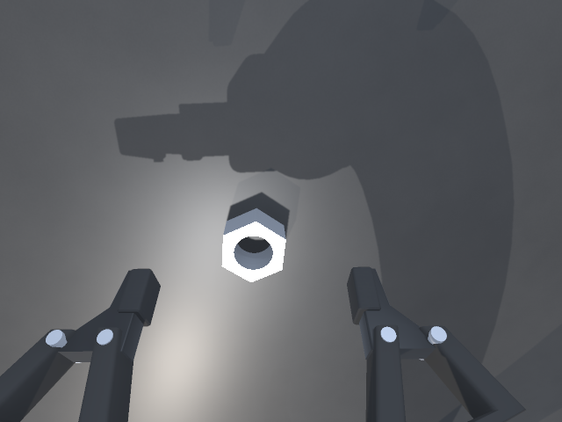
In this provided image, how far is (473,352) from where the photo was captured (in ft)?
0.760

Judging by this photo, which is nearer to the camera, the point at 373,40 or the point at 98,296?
the point at 373,40

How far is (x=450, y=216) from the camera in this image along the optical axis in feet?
0.609

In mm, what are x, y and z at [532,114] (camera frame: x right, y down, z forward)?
(128, -49, 164)

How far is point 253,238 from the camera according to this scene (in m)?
0.184

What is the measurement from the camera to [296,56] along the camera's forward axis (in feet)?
0.484

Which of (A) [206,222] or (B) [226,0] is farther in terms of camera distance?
(A) [206,222]

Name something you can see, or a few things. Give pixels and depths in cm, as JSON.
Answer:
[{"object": "nut", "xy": [248, 260], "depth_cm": 18.0}]

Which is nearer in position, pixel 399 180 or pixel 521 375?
pixel 399 180

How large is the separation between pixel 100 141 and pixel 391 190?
152mm

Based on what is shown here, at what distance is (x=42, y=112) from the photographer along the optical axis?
0.151m

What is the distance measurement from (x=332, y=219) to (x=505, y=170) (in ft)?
0.319

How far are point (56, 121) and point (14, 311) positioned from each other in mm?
125

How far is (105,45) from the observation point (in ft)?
0.464

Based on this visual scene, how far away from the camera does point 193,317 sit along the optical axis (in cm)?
20.5

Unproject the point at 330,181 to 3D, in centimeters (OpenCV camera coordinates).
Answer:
(2.7, -1.6, 17.3)

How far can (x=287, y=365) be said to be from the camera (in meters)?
0.227
